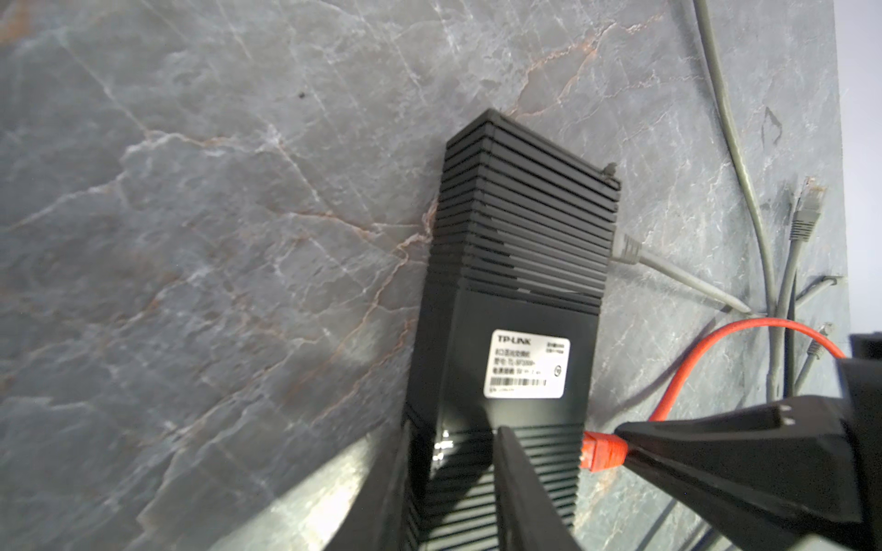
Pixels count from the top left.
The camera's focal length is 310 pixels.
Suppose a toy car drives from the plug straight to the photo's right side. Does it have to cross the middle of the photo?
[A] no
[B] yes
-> [A]
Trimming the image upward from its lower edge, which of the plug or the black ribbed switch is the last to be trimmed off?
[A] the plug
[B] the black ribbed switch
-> [B]
